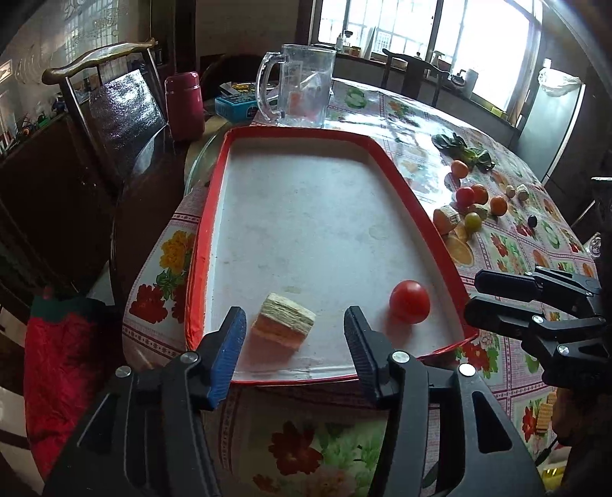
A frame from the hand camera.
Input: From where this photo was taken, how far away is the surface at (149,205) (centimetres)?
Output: 26.7
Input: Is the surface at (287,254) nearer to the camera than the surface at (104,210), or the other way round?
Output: surface at (287,254)
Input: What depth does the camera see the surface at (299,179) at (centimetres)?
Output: 26.6
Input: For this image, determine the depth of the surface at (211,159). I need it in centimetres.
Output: 29.5
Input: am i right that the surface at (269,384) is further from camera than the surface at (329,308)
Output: no
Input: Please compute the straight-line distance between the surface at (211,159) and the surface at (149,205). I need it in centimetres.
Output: 10.6
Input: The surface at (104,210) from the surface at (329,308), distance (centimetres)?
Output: 64.1
